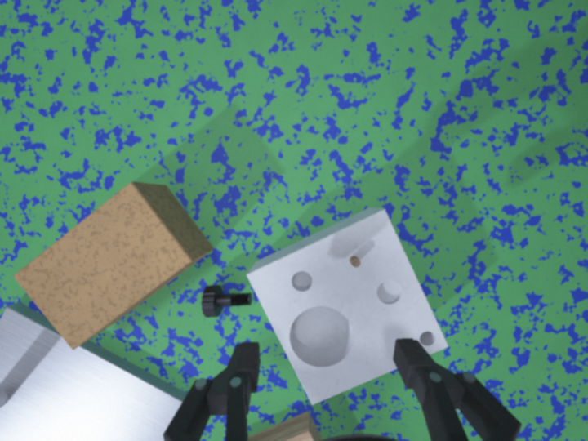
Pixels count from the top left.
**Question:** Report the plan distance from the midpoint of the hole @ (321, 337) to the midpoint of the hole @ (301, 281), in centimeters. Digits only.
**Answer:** 4.0

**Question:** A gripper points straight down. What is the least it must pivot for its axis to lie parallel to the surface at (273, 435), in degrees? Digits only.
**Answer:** 0

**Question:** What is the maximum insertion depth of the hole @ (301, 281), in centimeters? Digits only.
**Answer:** 1.0

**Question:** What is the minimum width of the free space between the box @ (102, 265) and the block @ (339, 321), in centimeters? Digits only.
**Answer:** 3.5

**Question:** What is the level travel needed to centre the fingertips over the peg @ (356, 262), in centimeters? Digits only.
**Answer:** 4.6

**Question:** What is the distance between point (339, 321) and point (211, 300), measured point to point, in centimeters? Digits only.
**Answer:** 9.7

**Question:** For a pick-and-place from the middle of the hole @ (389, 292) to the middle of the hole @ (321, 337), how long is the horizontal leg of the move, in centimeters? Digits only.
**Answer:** 5.5

